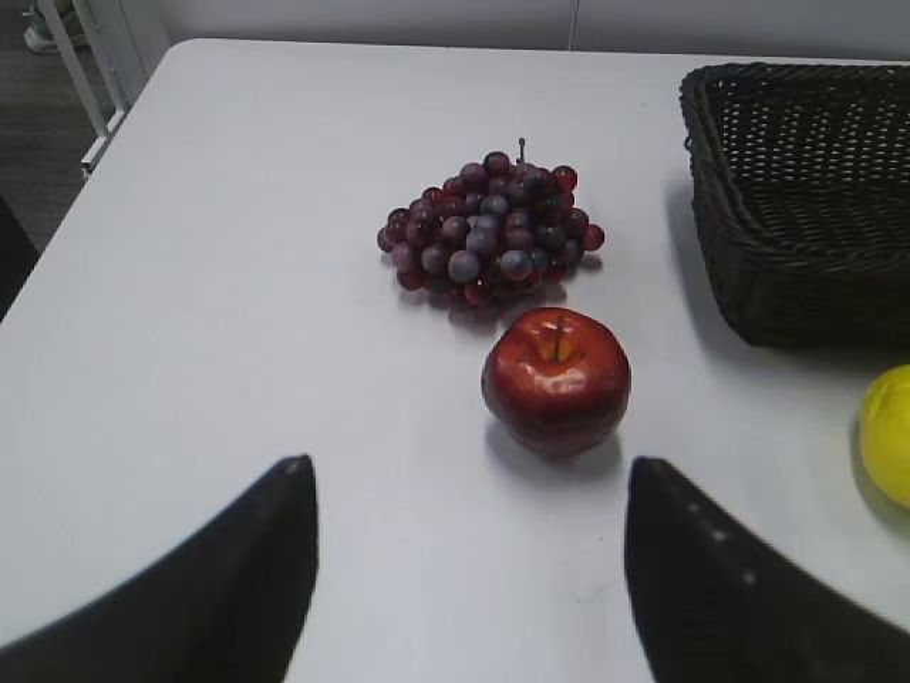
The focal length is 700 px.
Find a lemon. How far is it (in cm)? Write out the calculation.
Position in the image: (887, 431)
Opposite edges: (882, 373), (882, 493)
Size in the image = 493 - 373 = 120 px
Physical size ≈ 6.0 cm
Distance from the camera = focal length * physical size / size in the image = 700 * 6.0 / 120 = 35.0 cm
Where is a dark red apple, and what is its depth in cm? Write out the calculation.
Position in the image: (556, 379)
Opposite edges: (502, 335), (616, 427)
Size in the image = sqrt((616 - 502)^2 + (427 - 335)^2) = 146 px
Physical size ≈ 6.8 cm
Distance from the camera = focal length * physical size / size in the image = 700 * 6.8 / 146 = 32.6 cm
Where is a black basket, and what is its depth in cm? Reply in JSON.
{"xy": [740, 228], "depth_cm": 35.5}
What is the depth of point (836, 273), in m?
0.335
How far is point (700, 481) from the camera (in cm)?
36.2
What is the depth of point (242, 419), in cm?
39.0
